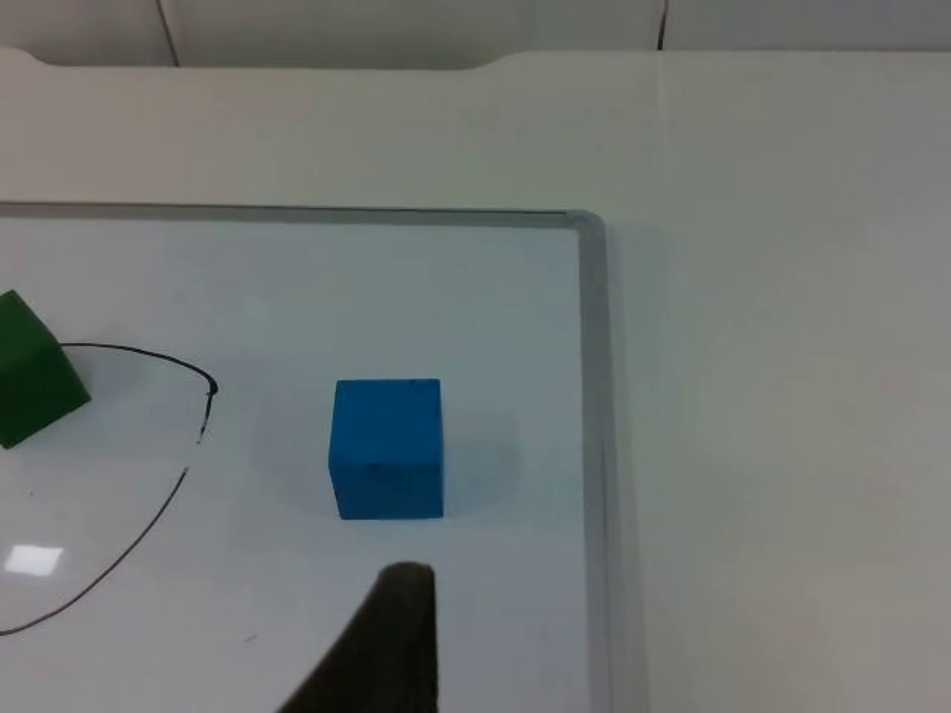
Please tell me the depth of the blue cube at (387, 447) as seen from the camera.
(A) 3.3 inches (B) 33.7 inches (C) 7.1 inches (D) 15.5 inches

(D) 15.5 inches

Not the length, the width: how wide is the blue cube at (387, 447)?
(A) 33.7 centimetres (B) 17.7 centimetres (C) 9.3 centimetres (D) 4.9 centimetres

(D) 4.9 centimetres

